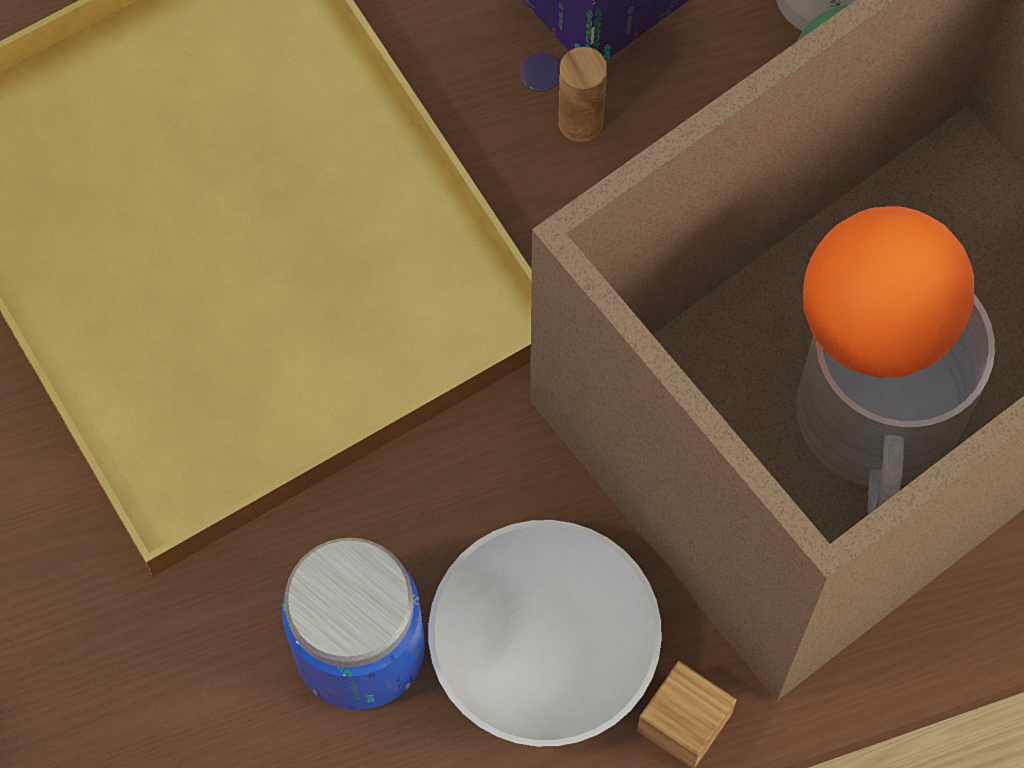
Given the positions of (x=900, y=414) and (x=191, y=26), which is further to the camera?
(x=191, y=26)

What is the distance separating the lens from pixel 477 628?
4.164ft

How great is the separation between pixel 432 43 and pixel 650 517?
309 mm

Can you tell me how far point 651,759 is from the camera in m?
1.25

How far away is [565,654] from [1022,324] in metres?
0.30

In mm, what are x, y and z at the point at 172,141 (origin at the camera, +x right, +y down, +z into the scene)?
(-183, -130, 1367)

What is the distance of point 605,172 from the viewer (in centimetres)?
136.4

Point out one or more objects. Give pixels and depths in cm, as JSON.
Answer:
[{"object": "jar", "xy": [354, 623], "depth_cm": 118.0}, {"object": "coin", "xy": [540, 72], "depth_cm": 138.2}]

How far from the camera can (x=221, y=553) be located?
4.233 ft

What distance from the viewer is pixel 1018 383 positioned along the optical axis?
1318 millimetres

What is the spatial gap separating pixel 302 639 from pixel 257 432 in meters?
0.17

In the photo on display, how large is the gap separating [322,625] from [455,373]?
0.632 feet

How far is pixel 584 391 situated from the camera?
3.967 ft

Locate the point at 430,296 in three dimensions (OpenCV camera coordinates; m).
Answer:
(-0.043, -0.046, 1.336)

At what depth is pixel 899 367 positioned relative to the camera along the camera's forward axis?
1183mm

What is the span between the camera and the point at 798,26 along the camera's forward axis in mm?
1391

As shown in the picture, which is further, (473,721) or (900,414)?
(900,414)
